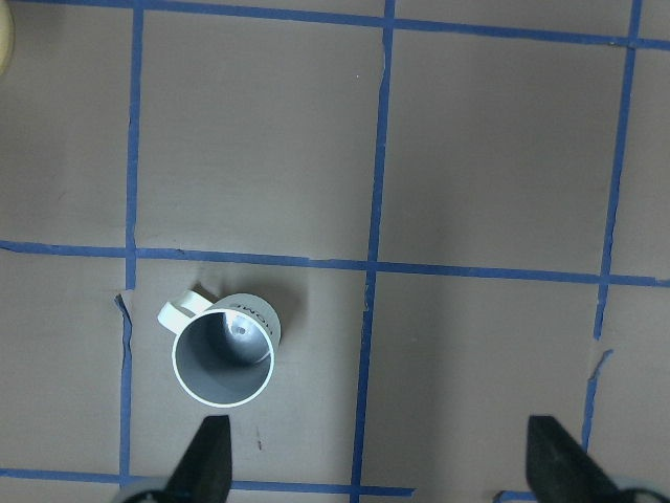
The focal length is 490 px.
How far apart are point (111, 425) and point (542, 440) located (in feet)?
1.578

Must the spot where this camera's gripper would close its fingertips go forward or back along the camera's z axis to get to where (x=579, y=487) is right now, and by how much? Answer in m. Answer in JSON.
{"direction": "back", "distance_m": 0.047}

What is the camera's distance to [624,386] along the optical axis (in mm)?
508

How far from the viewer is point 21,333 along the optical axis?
486 mm

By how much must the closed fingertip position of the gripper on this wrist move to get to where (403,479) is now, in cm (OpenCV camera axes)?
(5.7, 18.0, 35.1)

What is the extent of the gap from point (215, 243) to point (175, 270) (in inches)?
1.91

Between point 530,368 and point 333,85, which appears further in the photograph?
point 530,368

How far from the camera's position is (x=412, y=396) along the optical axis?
50.4 centimetres

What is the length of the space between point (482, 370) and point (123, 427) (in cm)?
37.4

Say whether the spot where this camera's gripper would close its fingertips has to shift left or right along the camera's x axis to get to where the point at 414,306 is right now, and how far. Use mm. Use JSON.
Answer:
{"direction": "right", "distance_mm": 65}

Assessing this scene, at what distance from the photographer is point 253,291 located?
0.491 metres

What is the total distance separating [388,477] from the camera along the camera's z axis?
1.676 feet

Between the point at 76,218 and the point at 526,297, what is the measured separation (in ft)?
1.498

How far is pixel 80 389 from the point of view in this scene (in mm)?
494

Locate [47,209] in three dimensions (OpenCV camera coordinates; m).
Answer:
(-0.285, -0.044, 0.476)

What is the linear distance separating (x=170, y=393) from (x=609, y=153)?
507mm

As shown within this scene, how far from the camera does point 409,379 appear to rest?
502mm

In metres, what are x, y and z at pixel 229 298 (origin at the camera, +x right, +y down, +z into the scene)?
(-0.105, 0.043, 0.473)

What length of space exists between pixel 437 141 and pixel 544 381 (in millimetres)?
272

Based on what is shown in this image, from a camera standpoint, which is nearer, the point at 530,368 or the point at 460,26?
the point at 460,26

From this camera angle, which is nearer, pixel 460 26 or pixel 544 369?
pixel 460 26

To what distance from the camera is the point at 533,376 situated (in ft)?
1.656

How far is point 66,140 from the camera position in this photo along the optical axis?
0.470m

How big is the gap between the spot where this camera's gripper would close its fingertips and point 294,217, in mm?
341

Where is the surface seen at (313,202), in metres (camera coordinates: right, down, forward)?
(-0.024, -0.050, 0.483)
